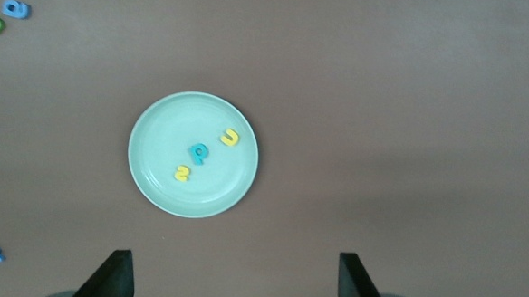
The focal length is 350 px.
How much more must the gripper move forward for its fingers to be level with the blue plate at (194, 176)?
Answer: 396 mm
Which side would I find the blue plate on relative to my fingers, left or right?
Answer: left
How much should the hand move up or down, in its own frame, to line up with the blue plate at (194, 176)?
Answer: 56 mm down
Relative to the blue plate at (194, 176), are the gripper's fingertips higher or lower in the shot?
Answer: lower
